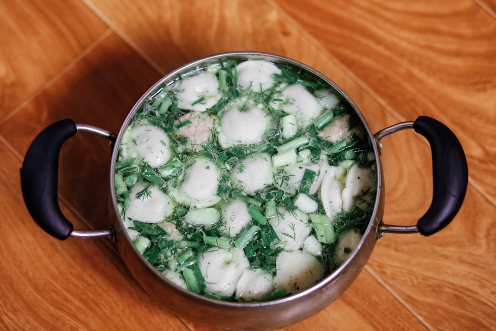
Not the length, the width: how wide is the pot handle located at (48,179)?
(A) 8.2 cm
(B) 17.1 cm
A
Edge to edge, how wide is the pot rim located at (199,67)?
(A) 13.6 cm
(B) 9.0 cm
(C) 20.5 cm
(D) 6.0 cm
C
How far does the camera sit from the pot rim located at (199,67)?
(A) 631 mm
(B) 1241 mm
A
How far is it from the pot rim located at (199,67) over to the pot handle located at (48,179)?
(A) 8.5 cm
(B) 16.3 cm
B
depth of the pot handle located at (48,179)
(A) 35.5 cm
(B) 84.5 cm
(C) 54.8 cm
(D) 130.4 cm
C
